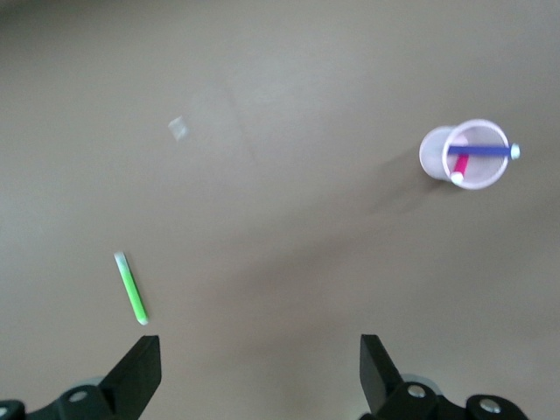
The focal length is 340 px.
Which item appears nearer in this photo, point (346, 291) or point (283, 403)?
point (346, 291)

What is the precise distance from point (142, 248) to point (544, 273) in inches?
27.09

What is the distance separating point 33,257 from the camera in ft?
1.91

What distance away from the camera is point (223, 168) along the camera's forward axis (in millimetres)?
544

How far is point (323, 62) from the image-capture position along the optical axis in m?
0.51

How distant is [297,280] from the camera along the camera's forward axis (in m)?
0.58

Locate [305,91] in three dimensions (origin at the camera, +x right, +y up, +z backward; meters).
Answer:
(0.035, 0.187, -0.517)

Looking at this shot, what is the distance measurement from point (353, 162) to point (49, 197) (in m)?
0.50

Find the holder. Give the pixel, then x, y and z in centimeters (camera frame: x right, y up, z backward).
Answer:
(436, 155), at (21.6, 8.2, -47.5)

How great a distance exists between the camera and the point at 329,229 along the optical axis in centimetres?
56.4

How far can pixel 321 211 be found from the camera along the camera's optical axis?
0.56m

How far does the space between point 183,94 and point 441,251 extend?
49.1cm

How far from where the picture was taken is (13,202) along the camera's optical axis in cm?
56.1

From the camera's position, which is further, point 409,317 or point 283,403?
point 283,403

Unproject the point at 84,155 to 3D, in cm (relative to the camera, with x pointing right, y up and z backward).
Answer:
(-32.0, 9.4, -54.3)

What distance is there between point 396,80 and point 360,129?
0.291 feet

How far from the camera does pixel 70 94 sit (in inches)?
20.57

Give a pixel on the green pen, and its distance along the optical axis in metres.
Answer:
(132, 287), 0.583 metres

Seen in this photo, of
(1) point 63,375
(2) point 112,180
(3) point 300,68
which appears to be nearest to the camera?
(3) point 300,68
